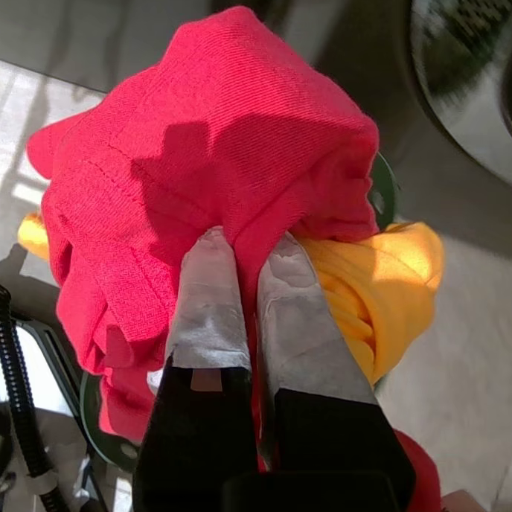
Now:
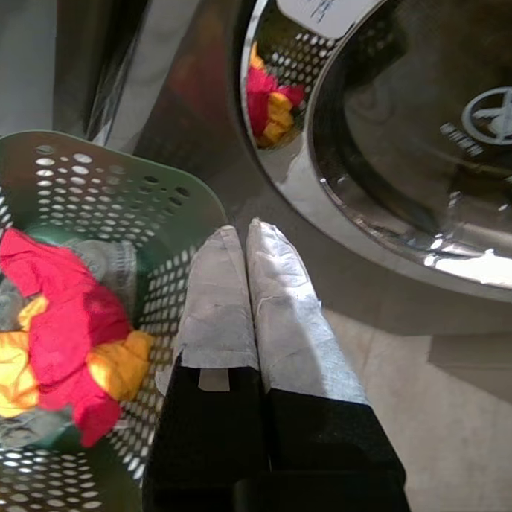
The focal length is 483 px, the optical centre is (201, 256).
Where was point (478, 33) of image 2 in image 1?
out of view
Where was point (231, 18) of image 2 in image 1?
out of view
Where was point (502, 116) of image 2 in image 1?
out of view
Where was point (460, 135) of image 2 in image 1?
out of view
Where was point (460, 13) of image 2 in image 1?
out of view
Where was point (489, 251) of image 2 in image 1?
out of view
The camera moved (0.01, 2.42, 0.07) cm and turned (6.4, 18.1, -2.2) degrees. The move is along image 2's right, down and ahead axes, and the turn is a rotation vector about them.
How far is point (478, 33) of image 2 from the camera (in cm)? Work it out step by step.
Match in image 1: out of view, so can't triangulate
Estimated depth ≈ 29.6 cm
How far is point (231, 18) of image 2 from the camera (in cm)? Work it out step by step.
Match in image 1: out of view, so can't triangulate
Estimated depth ≈ 36.5 cm
